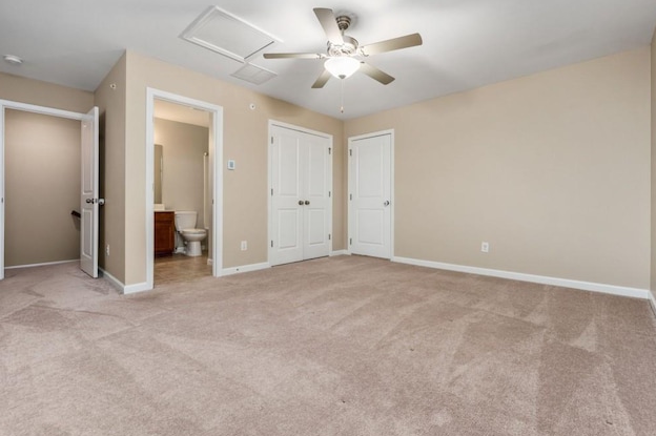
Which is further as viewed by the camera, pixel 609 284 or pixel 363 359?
pixel 609 284

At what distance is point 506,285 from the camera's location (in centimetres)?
343

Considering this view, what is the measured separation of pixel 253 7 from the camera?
240 cm

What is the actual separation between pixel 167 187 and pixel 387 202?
4.02 m

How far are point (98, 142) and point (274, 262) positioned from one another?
2.65 meters

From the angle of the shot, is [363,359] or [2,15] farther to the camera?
[2,15]

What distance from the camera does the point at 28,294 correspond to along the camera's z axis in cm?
301

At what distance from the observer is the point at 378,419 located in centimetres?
126

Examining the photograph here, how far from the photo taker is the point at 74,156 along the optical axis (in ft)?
15.7

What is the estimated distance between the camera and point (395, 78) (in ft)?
12.2

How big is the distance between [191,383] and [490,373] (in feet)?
5.07

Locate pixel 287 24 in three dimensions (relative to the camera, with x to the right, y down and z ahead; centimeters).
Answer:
(-35, -166, 263)

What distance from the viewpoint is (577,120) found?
3.28 metres

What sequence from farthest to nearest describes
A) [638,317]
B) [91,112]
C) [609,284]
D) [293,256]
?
[293,256] > [91,112] > [609,284] > [638,317]

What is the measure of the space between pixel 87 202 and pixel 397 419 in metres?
4.28

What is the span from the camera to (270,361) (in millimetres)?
1728

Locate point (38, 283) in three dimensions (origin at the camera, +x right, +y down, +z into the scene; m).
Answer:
(-3.28, 0.74, 3.45)

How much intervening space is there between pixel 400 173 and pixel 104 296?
4.09m

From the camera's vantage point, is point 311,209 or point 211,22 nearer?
point 211,22

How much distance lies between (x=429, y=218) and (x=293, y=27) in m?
3.07

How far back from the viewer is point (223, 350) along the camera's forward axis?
1864 mm

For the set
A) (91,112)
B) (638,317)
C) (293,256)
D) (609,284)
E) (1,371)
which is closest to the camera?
(1,371)

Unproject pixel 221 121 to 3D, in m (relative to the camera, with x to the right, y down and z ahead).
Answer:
(-1.34, -1.21, 3.84)
